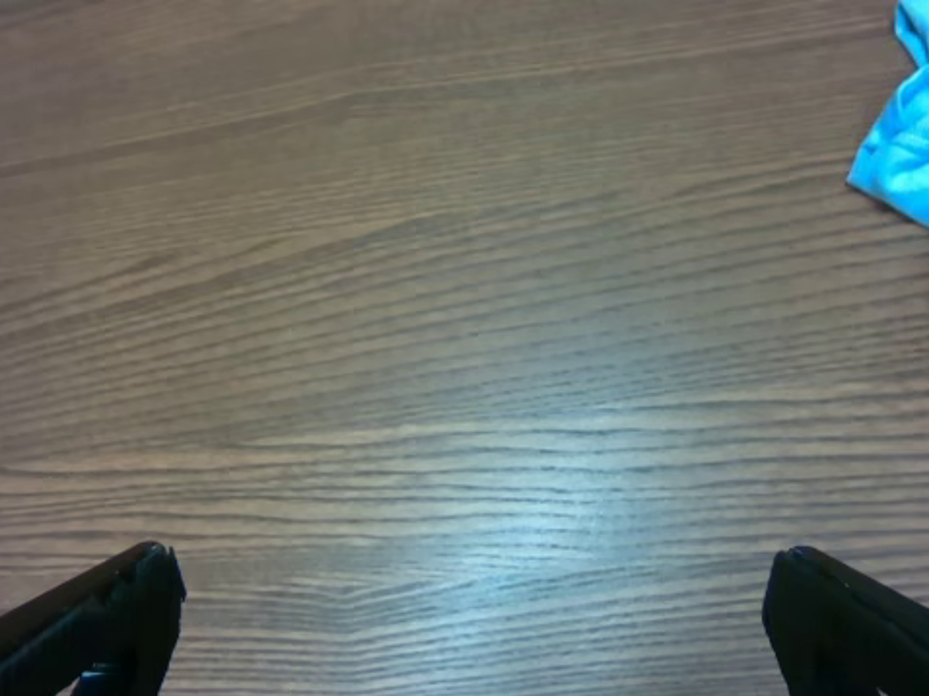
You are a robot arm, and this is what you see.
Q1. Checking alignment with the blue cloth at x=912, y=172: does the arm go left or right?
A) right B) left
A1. A

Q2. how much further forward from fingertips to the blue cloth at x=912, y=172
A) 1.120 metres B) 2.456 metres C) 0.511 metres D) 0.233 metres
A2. D

